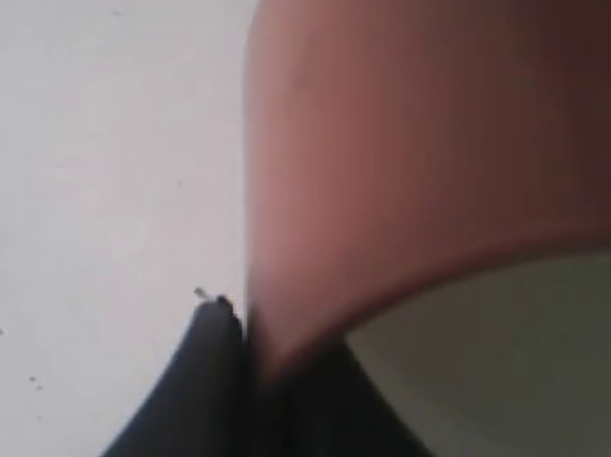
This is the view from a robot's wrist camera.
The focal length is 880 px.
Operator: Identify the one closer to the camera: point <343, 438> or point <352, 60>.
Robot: point <343, 438>
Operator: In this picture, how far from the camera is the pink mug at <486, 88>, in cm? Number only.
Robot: 9.6
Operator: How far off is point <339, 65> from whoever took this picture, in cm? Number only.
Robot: 10.8
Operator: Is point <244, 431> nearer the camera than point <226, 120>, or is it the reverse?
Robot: point <244, 431>
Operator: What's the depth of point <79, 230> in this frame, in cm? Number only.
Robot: 22.9
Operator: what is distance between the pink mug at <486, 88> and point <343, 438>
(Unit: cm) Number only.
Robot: 4.0
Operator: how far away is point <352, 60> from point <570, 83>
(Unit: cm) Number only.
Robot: 2.6
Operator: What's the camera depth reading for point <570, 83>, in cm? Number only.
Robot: 9.5
